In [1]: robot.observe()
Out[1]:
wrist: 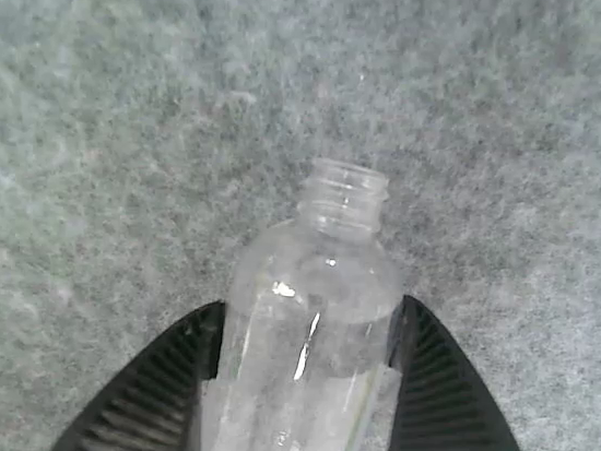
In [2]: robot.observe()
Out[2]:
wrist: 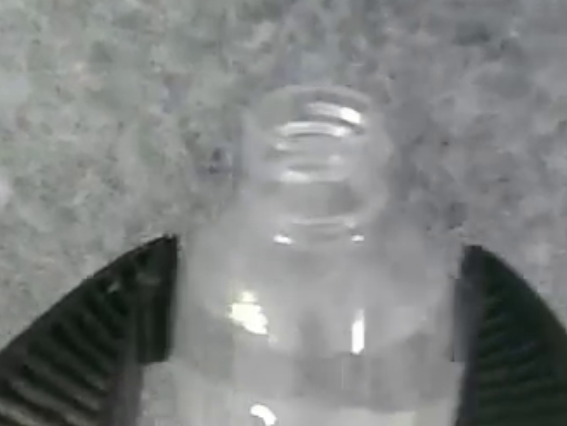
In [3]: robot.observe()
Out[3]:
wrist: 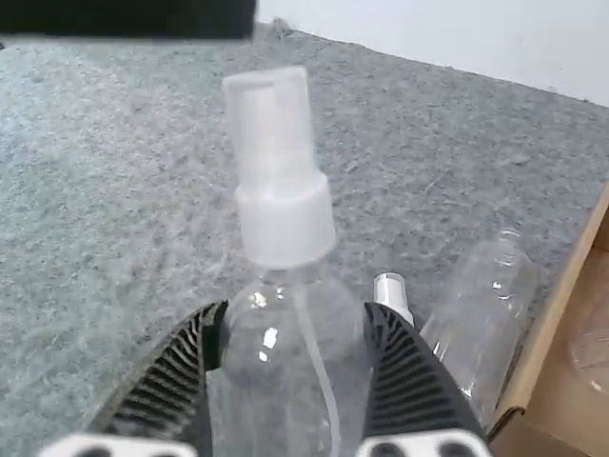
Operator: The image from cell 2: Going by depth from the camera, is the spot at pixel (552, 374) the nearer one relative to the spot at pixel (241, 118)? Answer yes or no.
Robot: Yes.
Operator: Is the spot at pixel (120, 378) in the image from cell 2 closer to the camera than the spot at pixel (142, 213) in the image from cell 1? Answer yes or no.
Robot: Yes.
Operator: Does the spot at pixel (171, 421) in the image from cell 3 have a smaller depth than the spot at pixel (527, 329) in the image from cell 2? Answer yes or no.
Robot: Yes.
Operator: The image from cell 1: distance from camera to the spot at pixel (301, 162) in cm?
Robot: Around 15.3 centimetres.
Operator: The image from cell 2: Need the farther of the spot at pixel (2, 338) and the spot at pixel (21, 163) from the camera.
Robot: The spot at pixel (2, 338).
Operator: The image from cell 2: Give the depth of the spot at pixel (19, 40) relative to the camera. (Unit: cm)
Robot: Around 11.9 centimetres.
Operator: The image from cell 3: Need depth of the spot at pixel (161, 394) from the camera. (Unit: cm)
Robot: Around 8.7 centimetres.
